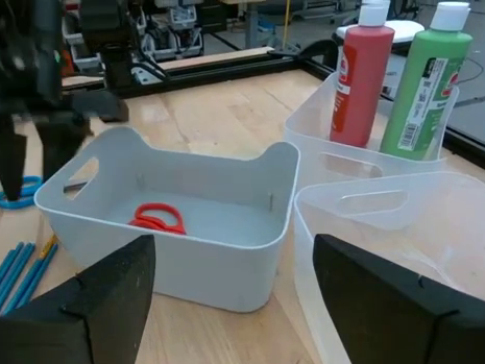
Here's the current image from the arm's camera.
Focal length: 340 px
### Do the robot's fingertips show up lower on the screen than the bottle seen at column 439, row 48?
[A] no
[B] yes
B

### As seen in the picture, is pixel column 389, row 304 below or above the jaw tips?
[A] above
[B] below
B

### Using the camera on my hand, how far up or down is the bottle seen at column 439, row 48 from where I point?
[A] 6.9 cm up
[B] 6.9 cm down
A

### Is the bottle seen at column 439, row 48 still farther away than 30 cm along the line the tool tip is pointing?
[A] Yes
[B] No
B

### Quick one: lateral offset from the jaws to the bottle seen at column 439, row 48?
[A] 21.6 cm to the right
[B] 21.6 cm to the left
A

